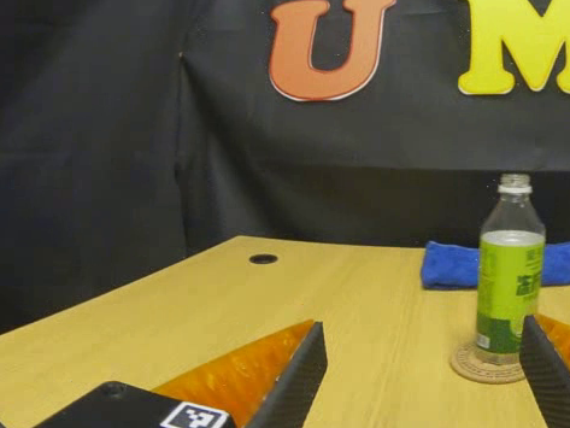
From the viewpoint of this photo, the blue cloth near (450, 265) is 0.565 metres away.
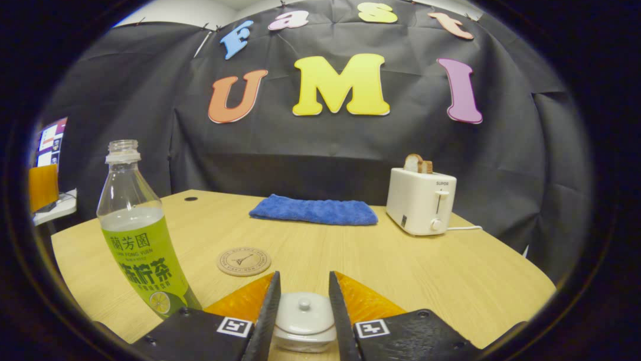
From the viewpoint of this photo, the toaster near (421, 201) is 0.379 metres away.
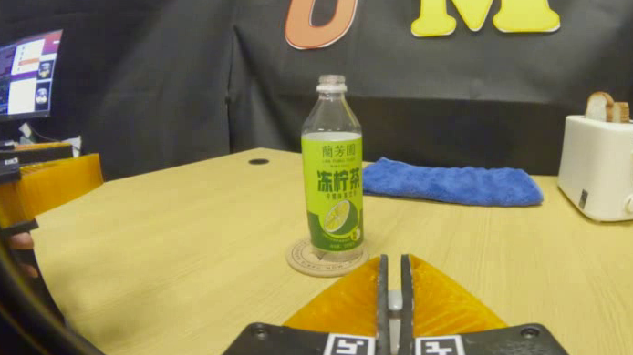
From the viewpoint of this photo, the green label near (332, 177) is 0.254 metres away.
